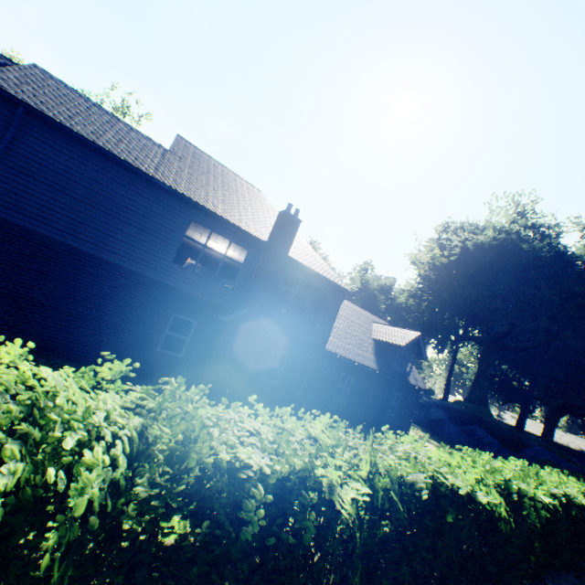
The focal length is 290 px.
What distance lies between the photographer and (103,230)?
10.3 metres

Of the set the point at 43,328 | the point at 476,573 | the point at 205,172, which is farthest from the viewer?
the point at 205,172

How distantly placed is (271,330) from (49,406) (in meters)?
11.3

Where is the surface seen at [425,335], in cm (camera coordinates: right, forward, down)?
(2111, 4644, 689)

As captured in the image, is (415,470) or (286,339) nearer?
(415,470)

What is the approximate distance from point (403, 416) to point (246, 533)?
68.1 feet

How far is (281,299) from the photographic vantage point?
75.0 feet

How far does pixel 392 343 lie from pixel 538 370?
21.4m

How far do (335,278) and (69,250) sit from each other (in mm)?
11911

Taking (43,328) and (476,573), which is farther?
(43,328)

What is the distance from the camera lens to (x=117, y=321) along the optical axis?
10.7m

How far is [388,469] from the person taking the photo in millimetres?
4539

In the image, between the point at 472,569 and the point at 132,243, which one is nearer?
the point at 472,569

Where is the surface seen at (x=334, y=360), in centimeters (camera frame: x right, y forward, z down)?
(235, 1655, 385)

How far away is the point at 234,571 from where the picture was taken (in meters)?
2.99

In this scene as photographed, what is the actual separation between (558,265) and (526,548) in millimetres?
38351

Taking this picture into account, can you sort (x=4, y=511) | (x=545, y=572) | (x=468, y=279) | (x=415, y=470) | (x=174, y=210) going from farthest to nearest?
(x=468, y=279) > (x=174, y=210) > (x=545, y=572) > (x=415, y=470) > (x=4, y=511)

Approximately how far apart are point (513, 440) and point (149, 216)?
34301mm

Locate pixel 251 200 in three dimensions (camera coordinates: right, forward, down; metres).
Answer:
(-2.27, 16.33, -5.13)

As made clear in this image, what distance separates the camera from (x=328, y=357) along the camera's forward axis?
642 inches

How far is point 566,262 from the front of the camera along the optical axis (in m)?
36.0

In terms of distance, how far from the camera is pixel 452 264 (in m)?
44.1

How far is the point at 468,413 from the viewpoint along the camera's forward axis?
29609 mm
